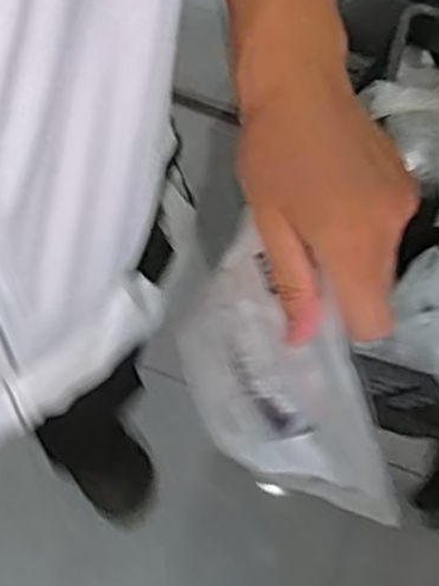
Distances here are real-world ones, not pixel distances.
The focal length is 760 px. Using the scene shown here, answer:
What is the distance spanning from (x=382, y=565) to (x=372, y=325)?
52.88 inches

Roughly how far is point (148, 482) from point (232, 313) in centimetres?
98.9

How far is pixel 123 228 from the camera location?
0.405 meters

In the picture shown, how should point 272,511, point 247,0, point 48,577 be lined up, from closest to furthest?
point 247,0 < point 48,577 < point 272,511

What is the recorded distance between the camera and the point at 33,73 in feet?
0.807

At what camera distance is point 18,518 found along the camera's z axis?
1.447 metres

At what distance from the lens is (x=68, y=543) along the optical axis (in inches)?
57.96

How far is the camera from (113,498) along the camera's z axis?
1.346 metres

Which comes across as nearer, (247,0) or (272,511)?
(247,0)

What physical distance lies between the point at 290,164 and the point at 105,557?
4.215 feet

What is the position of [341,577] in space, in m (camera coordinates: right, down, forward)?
(0.220, 0.519, 1.572)

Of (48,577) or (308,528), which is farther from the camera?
(308,528)

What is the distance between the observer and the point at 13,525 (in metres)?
1.441

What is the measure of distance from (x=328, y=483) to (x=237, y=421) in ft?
0.291

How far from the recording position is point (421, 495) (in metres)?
1.482

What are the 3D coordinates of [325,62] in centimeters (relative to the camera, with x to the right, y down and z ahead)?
(5.0, -10.9, 35.5)

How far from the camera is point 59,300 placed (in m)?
0.411

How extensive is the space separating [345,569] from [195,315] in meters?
1.208

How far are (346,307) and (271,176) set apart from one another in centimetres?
6.9

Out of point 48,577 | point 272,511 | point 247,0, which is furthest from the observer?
point 272,511

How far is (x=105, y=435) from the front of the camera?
133.3 cm

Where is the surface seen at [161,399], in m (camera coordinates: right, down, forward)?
(-0.124, 0.215, 1.626)
